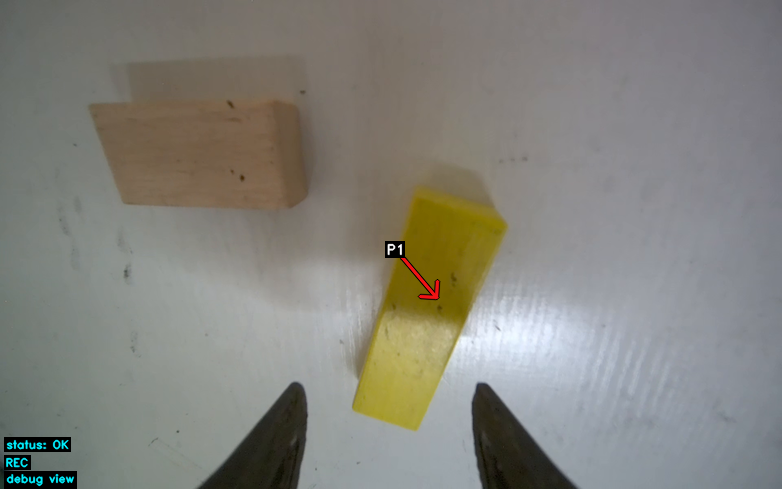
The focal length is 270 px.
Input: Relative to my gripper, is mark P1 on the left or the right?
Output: Right.
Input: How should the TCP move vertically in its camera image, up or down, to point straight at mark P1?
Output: Up.
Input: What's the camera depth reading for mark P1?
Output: 3.3 in.
